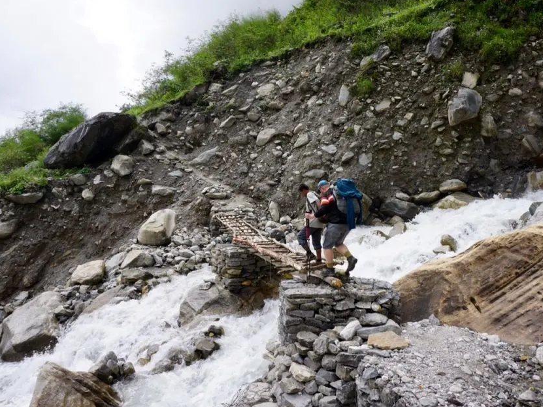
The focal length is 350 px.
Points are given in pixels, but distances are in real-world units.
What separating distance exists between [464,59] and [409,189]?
17.4 ft

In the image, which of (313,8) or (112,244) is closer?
(112,244)

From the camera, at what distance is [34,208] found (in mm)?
14372

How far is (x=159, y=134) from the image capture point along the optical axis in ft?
56.9

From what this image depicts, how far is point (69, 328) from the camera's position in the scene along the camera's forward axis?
9.28 metres

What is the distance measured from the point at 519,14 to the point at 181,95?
49.1ft

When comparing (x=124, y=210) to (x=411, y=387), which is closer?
(x=411, y=387)

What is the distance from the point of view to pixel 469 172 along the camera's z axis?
11.3 metres

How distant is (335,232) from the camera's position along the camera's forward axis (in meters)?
6.03

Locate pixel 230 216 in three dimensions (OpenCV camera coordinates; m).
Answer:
(-1.47, 0.48, 12.89)

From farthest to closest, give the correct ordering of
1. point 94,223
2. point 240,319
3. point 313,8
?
point 313,8 > point 94,223 > point 240,319

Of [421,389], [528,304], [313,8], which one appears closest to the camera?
[421,389]

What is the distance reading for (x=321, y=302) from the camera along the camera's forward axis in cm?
564

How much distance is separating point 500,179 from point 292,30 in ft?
48.7

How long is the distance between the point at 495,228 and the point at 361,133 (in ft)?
19.3

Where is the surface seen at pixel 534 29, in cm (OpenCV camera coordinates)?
(915, -604, 1194)

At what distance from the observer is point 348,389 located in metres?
4.34

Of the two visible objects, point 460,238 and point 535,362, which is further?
point 460,238

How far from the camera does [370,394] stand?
3885 mm

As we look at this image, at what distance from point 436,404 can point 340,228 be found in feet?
10.2

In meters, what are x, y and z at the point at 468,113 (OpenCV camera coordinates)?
(6.57, -3.00, 11.50)

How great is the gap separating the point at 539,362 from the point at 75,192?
52.1 feet

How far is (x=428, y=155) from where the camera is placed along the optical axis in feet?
39.1
